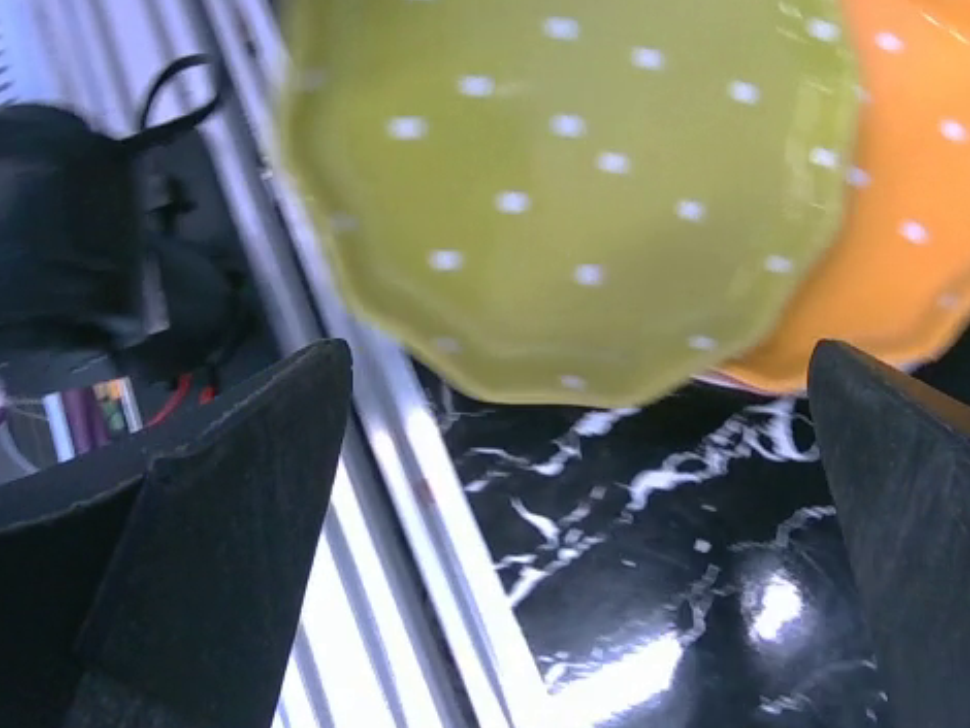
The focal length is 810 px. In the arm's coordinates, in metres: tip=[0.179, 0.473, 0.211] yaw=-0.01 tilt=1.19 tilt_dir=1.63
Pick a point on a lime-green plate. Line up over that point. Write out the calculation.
Lime-green plate: at (570, 104)
Where the gripper would land: (658, 450)
Gap right in the image ≈ -0.017 m
Gap up in the image ≈ 0.101 m
Image right, in the arm's axes = (cos(yaw), sin(yaw)) = (cos(-0.01), sin(-0.01)) = (1.000, -0.010)
Image up, in the arm's axes = (-sin(yaw), cos(yaw)) = (0.010, 1.000)
Move = gap right × image right + gap up × image up = -0.017 × (1.000, -0.010) + 0.101 × (0.010, 1.000) = (-0.016, 0.101) m
Goal = tip + move = (0.179, 0.473) + (-0.016, 0.101) = (0.163, 0.574) m
Distance to move = √((-0.016)² + 0.101²) = 0.102 m
Lined up before the move (within 0.02 m)? 0.102 ≥ 0.02, so no
